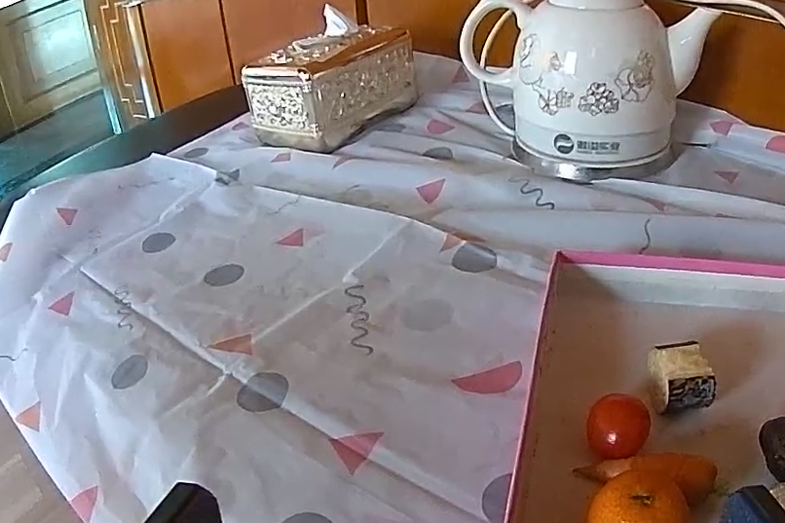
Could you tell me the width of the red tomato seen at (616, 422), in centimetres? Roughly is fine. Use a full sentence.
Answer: The true width of the red tomato seen at (616, 422) is 3 cm.
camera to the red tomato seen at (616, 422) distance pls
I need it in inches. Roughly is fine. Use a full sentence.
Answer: The distance between the lens and the red tomato seen at (616, 422) is 10 in.
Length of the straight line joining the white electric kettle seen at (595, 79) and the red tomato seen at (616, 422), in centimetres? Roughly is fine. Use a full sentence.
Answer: The distance of the white electric kettle seen at (595, 79) from the red tomato seen at (616, 422) is about 31 cm.
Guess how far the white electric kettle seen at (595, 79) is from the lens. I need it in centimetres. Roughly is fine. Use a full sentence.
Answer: The camera sees the white electric kettle seen at (595, 79) at a depth of 45 cm.
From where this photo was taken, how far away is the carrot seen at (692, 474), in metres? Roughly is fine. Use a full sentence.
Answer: Looking through the camera, the carrot seen at (692, 474) is about 0.23 m away.
